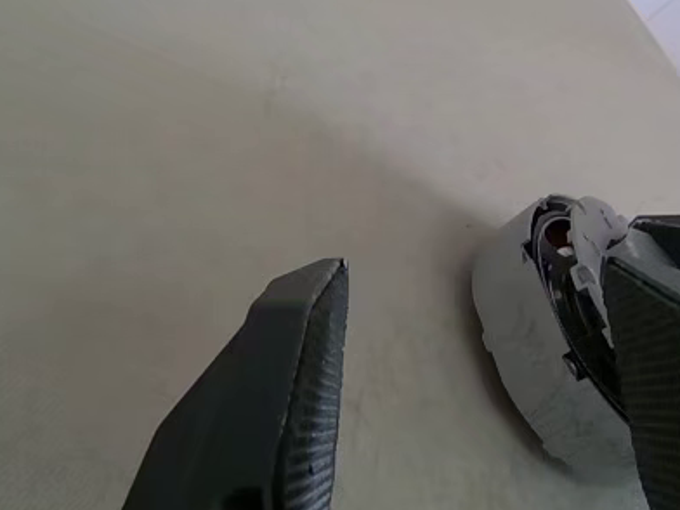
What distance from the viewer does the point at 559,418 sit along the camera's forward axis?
17.8 centimetres

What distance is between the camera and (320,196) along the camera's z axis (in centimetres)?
19.3

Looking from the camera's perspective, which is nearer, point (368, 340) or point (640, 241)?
point (368, 340)

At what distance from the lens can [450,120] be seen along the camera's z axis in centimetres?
26.7

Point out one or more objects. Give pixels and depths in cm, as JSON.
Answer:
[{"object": "housing", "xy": [524, 361], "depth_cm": 18.4}]

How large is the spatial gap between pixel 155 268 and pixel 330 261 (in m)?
0.049

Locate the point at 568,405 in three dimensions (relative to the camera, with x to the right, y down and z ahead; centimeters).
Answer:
(5.9, 3.9, 17.4)

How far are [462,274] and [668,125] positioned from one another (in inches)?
13.98

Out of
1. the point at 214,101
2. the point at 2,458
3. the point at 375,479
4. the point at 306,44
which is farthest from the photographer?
the point at 306,44

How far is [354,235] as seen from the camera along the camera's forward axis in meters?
0.193

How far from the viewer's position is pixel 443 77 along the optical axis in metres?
0.285

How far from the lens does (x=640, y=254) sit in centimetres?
21.1

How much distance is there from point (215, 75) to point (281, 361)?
0.445ft

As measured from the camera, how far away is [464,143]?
263 millimetres

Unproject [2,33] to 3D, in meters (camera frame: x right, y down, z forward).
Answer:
(-0.075, -0.049, 0.156)

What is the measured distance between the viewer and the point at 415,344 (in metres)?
0.183

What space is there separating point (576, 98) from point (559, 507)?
27.3 cm

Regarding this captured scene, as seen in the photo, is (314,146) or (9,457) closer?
(9,457)
